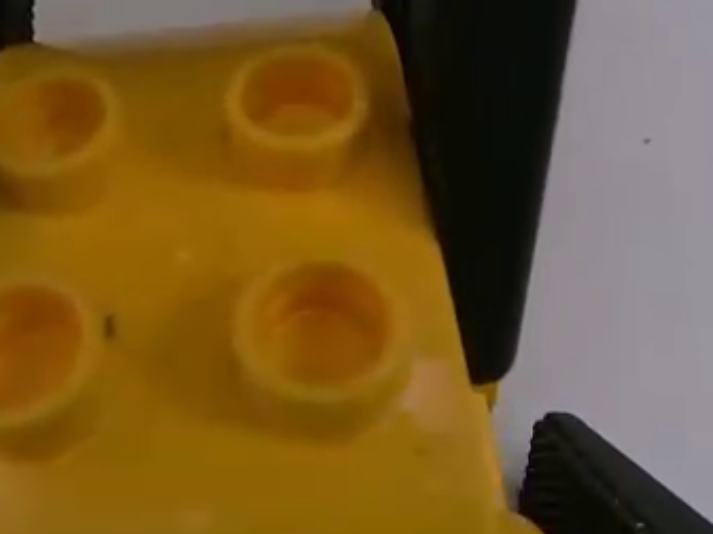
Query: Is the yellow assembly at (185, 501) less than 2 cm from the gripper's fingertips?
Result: no
